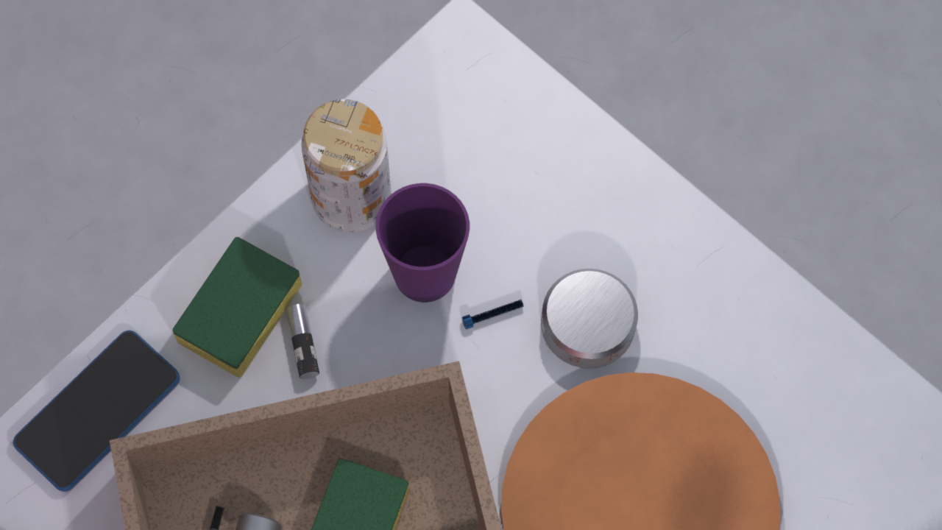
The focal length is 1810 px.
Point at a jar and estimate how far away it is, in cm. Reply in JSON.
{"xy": [346, 164], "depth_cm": 153.7}
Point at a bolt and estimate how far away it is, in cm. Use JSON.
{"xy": [490, 313], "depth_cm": 162.5}
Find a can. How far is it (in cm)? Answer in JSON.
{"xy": [589, 318], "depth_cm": 159.7}
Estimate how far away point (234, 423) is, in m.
1.519
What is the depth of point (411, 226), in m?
1.616
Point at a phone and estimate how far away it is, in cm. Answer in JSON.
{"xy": [96, 410], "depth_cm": 159.2}
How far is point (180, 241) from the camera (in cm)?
232.7
